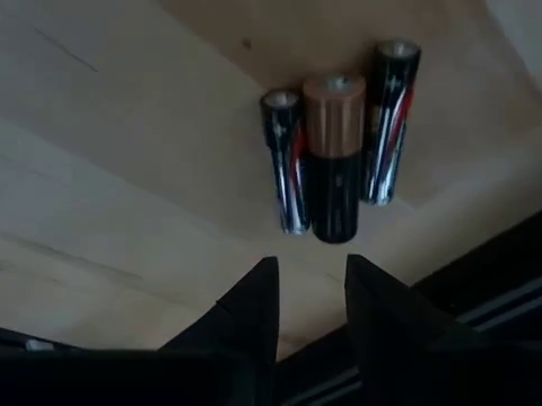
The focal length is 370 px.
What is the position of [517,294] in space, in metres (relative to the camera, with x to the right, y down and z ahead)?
(0.085, 0.032, 0.124)

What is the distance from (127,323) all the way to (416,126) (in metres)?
0.141

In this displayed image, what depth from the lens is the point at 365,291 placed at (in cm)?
8.3

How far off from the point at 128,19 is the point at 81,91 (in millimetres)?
22

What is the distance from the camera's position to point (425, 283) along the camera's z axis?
0.146m

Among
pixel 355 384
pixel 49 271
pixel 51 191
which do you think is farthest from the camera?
pixel 355 384

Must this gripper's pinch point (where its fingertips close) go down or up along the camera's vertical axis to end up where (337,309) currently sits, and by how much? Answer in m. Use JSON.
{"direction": "down", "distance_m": 0.028}

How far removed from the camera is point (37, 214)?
113 mm

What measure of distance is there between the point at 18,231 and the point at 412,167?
0.410ft

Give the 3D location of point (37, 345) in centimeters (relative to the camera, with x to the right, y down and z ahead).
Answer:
(-10.4, 6.4, 16.3)

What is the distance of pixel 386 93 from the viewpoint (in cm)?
8.5

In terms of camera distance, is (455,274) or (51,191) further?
(455,274)

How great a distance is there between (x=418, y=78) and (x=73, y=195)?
100 millimetres

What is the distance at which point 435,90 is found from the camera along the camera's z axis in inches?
3.57

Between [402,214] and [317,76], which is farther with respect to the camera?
[402,214]

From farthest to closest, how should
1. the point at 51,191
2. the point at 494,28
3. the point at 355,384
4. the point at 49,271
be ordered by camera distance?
the point at 355,384 > the point at 49,271 > the point at 51,191 > the point at 494,28

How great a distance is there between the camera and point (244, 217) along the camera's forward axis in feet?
0.389

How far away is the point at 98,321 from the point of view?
16.0 cm

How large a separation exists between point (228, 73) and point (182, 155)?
0.027 m

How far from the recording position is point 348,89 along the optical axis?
3.25 inches

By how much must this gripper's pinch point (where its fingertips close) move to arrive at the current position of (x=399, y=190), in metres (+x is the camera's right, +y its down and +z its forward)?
(0.028, -0.023, 0.004)

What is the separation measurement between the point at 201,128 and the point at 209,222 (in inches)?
1.40

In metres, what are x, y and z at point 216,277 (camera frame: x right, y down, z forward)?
(-0.021, 0.029, 0.141)

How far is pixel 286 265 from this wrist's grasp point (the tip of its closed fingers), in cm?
2.9

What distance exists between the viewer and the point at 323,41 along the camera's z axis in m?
0.081

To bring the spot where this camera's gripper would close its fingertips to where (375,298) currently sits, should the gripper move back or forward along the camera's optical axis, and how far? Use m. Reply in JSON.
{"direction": "back", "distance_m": 0.032}

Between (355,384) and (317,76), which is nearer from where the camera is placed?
(317,76)
